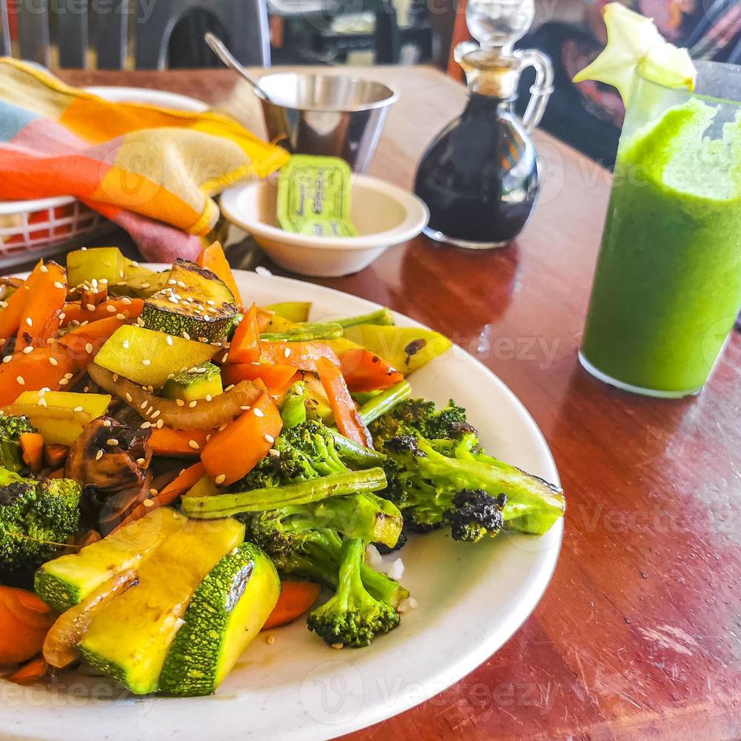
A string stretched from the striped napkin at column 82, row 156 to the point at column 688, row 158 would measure 30.1 centimeters.
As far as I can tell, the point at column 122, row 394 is 41.2 centimeters from the camera.
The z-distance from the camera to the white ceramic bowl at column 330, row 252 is 56.1 centimeters.
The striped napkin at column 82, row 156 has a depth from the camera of 57.1 centimeters.
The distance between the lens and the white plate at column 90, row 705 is 32.9 centimeters.
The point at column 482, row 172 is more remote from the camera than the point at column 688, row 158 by 14.4 centimeters.
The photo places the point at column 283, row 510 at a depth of 37.7 centimeters.
